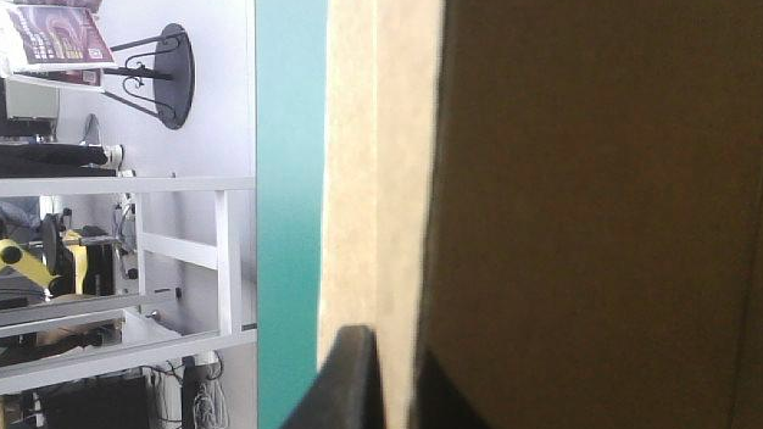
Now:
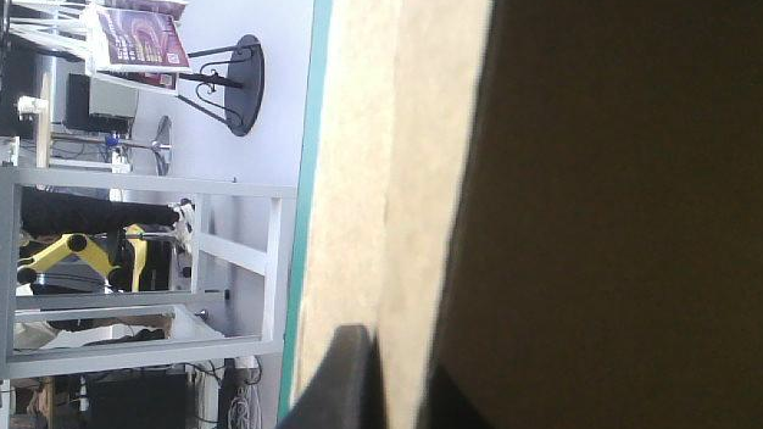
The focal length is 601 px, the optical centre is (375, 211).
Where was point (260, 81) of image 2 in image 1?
[190, 70]
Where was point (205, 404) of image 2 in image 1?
[167, 404]
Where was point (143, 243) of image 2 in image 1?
[82, 248]
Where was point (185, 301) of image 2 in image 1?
[135, 304]
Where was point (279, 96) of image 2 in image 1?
[212, 85]
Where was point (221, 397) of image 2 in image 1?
[183, 396]
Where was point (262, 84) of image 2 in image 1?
[193, 74]
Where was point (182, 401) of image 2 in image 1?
[143, 405]
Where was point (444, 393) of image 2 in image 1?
on the gripper
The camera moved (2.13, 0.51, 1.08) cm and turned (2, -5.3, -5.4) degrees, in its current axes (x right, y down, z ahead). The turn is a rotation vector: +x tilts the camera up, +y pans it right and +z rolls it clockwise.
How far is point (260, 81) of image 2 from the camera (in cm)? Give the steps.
Same point in image 1: (190, 70)
Lens distortion: small
Corrected for the turn = (190, 70) rotated by (-2, 5.3, 5.4) degrees = (263, 81)
Shift in x = 263 − 260 = 3 px, too small to triangulate
Depth by eye ≈ 324.3 cm
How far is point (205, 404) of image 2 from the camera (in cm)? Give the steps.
Same point in image 1: (167, 404)
Lens distortion: small
Corrected for the turn = (167, 404) rotated by (-2, 5.3, 5.4) degrees = (208, 404)
Shift in x = 208 − 205 = 3 px, too small to triangulate
Depth by eye ≈ 362.3 cm
